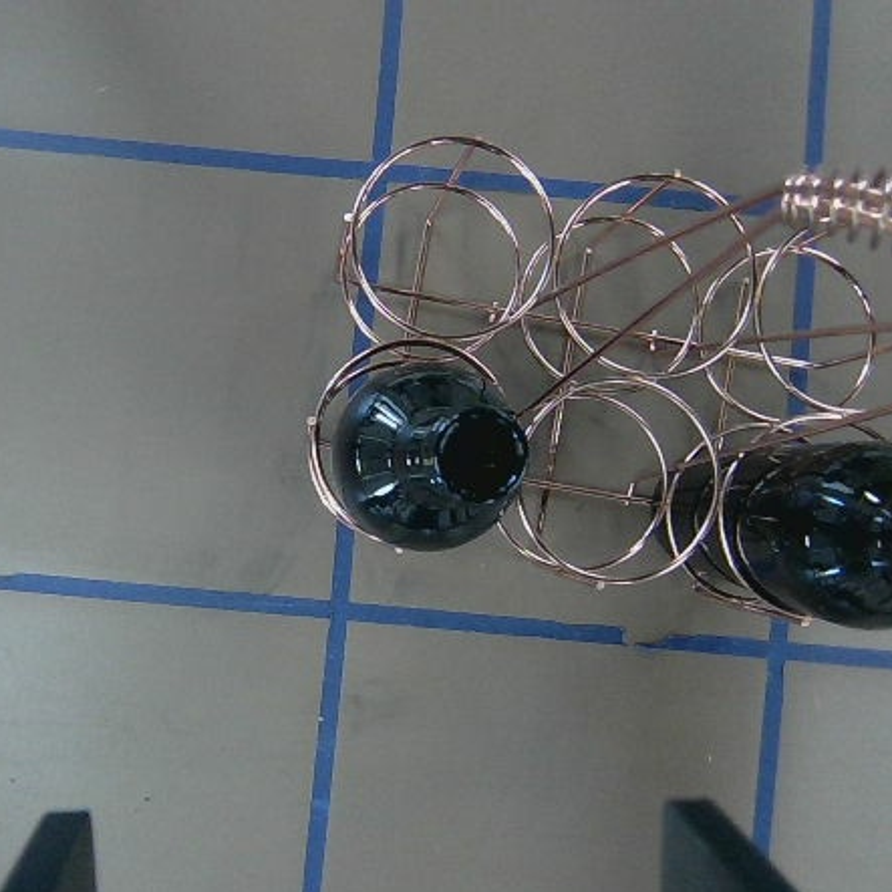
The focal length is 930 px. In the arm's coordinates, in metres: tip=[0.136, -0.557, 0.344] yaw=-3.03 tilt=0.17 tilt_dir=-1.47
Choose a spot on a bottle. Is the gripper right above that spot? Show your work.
Bottle: at (429, 452)
Spot straight below the gripper: (328, 641)
Error right in the picture: about 0.023 m
Error up in the picture: about 0.074 m
Picture right, in the arm's axes = (cos(yaw), sin(yaw)) = (cos(-3.03), sin(-3.03)) = (-0.994, -0.111)
Picture up, in the arm's axes = (-sin(yaw), cos(yaw)) = (0.111, -0.994)
Move = error right * picture right + error up * picture up = 0.023 * (-0.994, -0.111) + 0.074 * (0.111, -0.994) = (-0.015, -0.076) m
New position = tip + move = (0.136, -0.557) + (-0.015, -0.076) = (0.121, -0.633) m
Distance to move = sqrt((-0.015)^2 + (-0.076)^2) = 0.077 m
Lined up (within 0.02 m)? 0.077 >= 0.02, so no
